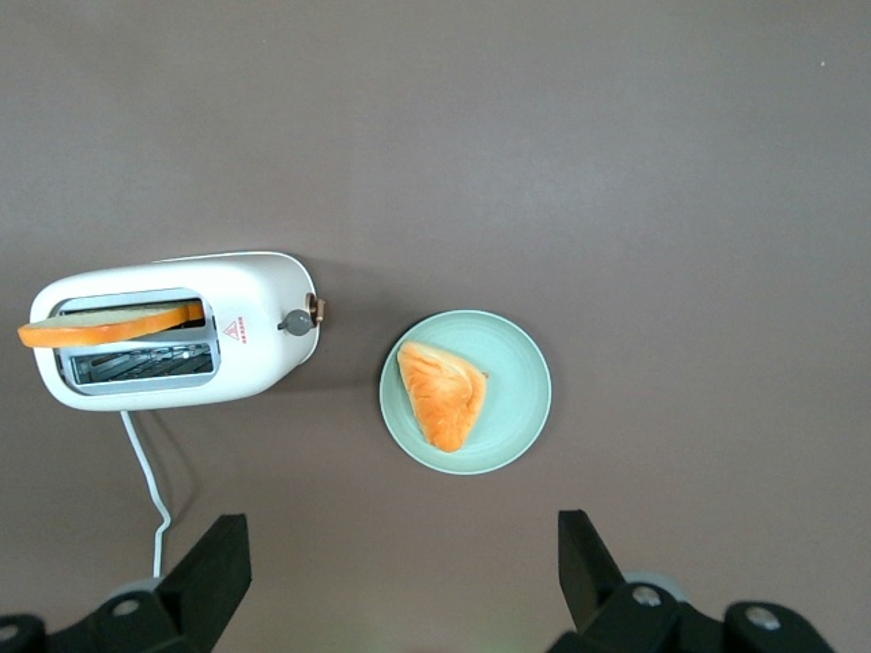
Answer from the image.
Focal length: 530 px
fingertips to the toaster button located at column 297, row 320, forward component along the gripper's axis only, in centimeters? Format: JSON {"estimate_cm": 32.7}
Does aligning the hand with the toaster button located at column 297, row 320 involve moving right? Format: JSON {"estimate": false}
